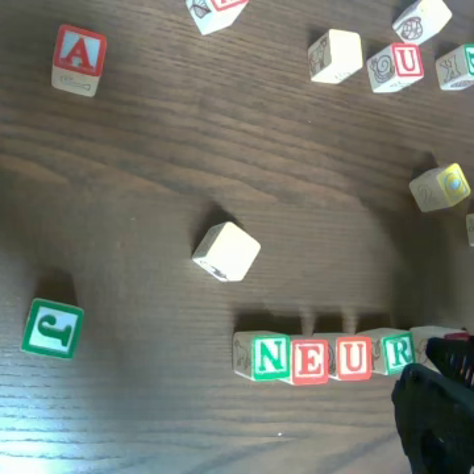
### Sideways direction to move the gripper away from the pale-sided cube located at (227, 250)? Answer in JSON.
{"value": "left"}

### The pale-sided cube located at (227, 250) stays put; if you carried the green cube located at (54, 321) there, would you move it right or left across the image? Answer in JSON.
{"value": "right"}

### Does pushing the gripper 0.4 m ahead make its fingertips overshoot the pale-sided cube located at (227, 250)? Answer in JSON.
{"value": true}

